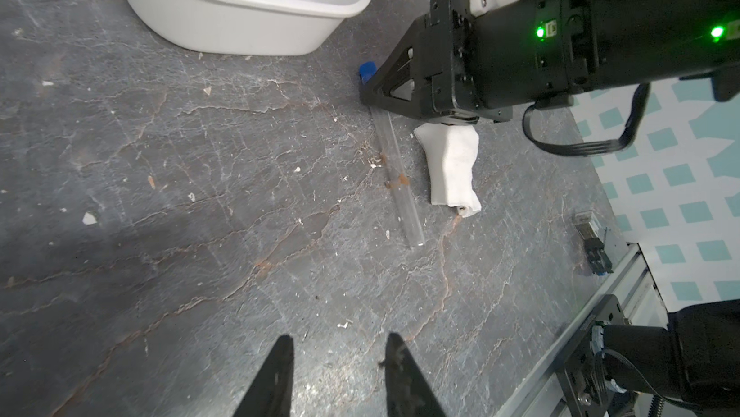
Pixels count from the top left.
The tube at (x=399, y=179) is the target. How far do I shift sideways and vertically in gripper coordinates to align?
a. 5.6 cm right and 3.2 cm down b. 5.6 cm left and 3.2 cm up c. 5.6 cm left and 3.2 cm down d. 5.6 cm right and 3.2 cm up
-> a
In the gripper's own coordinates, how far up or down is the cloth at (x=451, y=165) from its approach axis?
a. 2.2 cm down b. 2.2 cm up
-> a
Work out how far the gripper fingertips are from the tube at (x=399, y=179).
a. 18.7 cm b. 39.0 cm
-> a
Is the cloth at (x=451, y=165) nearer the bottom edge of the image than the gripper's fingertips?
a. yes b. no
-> b
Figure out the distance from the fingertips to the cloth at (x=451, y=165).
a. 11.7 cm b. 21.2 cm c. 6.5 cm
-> b
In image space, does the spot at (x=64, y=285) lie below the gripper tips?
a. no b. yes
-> a
